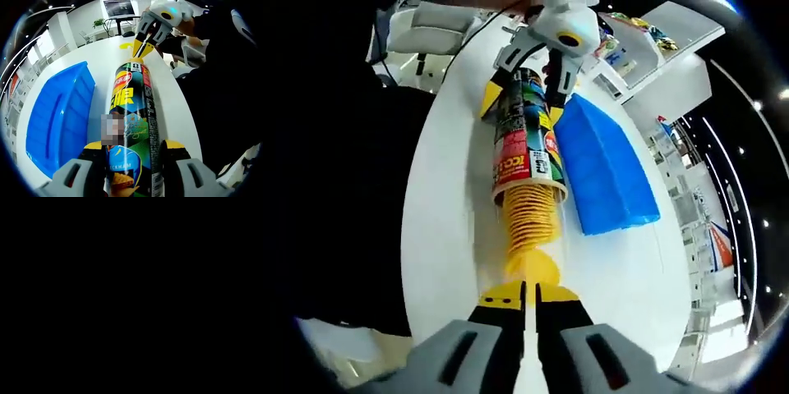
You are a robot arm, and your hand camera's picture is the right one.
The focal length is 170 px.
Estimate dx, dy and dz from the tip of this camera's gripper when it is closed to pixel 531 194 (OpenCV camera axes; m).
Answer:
(-0.013, -0.058, 0.001)

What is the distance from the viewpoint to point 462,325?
0.050 meters

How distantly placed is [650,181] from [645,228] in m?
0.344

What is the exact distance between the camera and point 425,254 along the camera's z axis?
0.376 ft

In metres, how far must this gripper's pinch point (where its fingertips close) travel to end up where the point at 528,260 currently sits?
0.020

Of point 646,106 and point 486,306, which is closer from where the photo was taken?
point 486,306

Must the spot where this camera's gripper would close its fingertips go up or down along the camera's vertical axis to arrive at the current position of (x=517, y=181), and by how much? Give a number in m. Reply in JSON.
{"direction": "up", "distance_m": 0.067}

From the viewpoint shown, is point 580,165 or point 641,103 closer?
point 580,165

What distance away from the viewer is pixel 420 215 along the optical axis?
124mm

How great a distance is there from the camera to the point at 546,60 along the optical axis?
1.745 ft

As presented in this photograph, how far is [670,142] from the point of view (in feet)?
6.176

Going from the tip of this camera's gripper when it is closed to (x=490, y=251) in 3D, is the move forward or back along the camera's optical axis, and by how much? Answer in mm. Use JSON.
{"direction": "forward", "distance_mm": 22}

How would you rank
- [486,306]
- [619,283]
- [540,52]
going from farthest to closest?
[540,52]
[619,283]
[486,306]

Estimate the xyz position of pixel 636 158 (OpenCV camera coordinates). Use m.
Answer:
(0.211, -0.080, 0.310)

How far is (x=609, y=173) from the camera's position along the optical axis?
0.644ft

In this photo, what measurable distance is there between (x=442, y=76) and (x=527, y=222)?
5.170 feet

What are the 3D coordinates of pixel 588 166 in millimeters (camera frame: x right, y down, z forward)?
(73, -43, 227)

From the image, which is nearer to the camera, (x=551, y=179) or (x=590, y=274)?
(x=551, y=179)

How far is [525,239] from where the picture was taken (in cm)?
11.9

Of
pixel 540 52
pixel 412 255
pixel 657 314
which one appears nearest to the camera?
pixel 412 255

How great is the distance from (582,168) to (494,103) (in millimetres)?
148

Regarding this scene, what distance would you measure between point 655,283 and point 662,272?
9.3 cm

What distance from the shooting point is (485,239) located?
151 millimetres

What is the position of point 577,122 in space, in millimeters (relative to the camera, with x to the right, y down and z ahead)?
(65, -114, 242)

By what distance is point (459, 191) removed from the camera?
0.154m

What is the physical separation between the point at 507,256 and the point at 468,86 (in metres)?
0.259

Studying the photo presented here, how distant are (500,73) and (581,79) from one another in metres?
0.720
